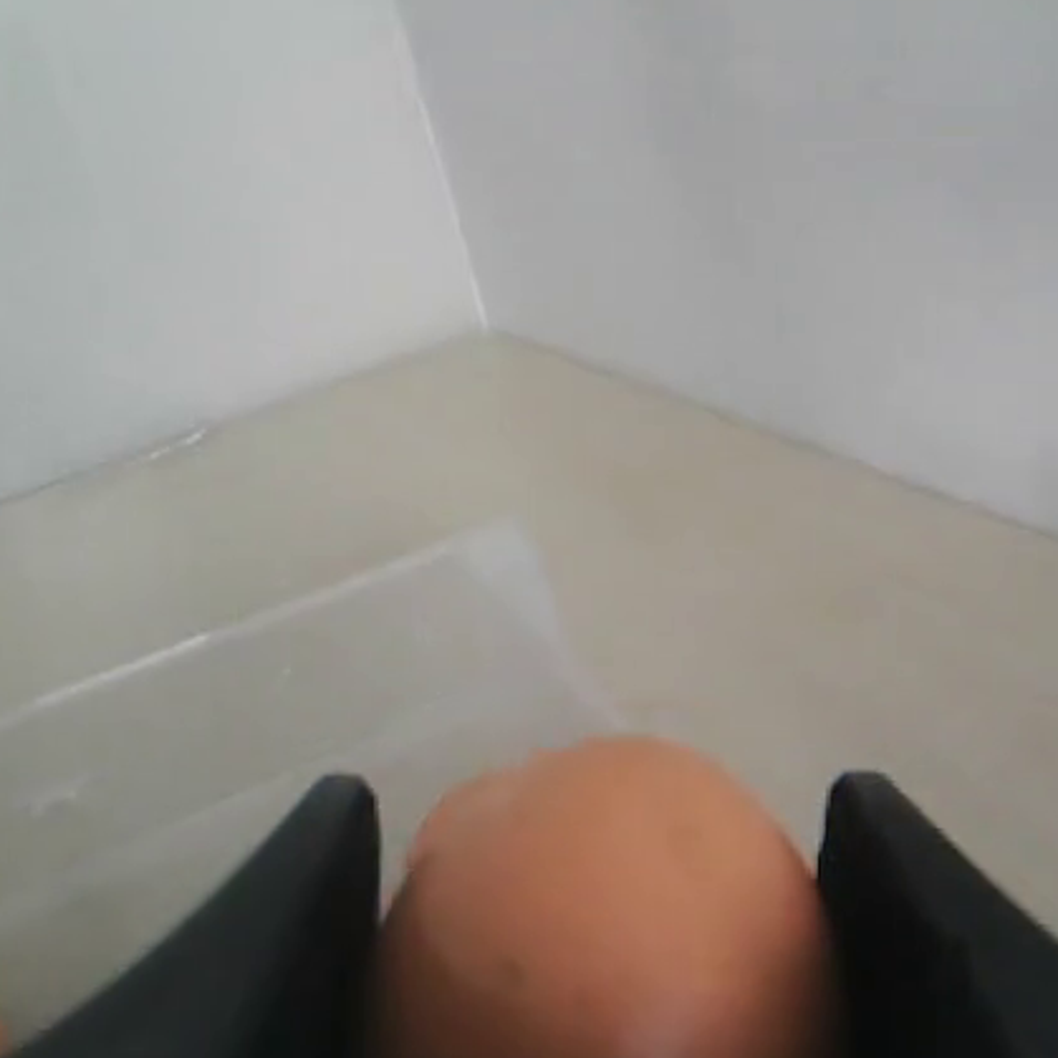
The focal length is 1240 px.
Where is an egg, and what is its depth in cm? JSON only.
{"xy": [604, 996], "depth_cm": 8.6}
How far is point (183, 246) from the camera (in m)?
0.84
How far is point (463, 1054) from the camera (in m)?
0.09
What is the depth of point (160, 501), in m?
0.76
